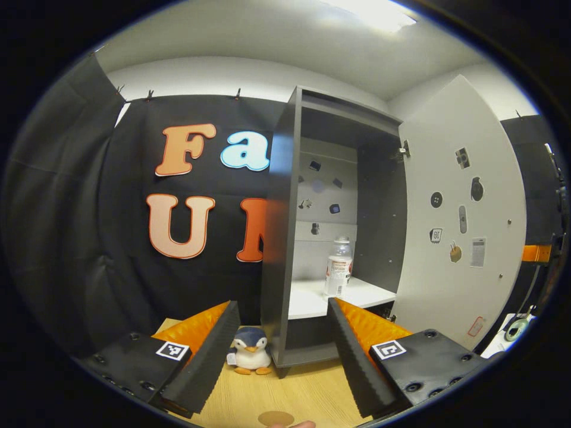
estimated depth of pixel (284, 349) ... 0.357 m
pixel (354, 89) distance from viewpoint ... 1.609 m
camera range to pixel (410, 276) ... 0.412 m
distance camera to pixel (234, 92) ... 0.913 m
dist pixel (387, 163) to pixel (284, 349) ... 0.719 m
